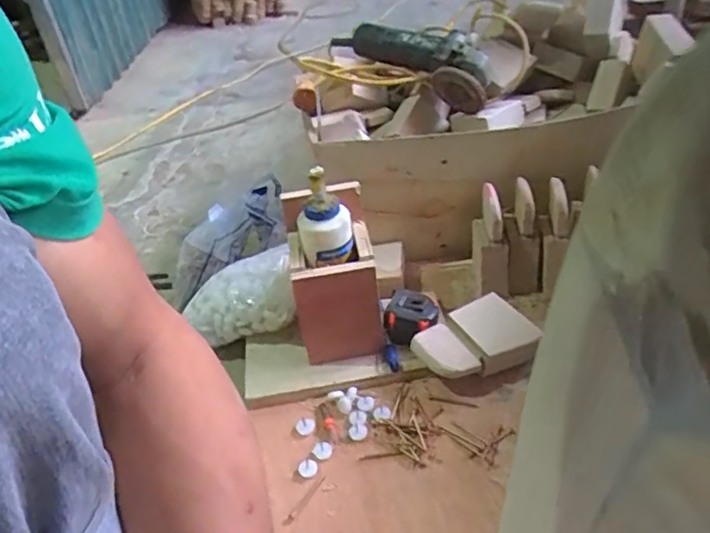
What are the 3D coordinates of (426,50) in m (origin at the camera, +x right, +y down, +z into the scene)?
(0.123, -0.369, 1.021)

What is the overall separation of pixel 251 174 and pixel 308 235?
0.584 meters

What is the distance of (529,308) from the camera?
80.9 centimetres

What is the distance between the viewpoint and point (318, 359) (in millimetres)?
728

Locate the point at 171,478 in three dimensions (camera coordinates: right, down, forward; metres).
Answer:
(-0.098, 0.114, 0.321)

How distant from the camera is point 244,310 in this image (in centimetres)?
77.4

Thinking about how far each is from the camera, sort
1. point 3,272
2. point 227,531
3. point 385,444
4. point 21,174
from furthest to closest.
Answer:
point 385,444 > point 227,531 > point 21,174 > point 3,272

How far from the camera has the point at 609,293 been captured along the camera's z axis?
0.335 feet

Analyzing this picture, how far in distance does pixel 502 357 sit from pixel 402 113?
0.548 m

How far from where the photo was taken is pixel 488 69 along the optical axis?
1.030 m

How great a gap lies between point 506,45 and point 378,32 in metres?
0.231

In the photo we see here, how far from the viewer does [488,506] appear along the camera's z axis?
579 millimetres

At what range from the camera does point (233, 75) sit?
6.557ft

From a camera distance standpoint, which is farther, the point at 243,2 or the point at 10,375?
the point at 243,2

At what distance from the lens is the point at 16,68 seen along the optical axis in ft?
0.788

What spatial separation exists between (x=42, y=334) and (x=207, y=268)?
0.689m

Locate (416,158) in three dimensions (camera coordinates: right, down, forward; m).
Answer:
(0.086, -0.151, 0.836)

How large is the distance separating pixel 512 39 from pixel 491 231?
0.421 metres

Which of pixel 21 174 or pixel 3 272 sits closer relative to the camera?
pixel 3 272

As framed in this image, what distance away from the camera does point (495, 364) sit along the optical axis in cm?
69.7

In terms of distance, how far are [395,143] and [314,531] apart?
0.506 m

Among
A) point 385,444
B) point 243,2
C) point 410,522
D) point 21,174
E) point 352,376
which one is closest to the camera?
point 21,174

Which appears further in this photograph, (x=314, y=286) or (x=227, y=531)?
(x=314, y=286)
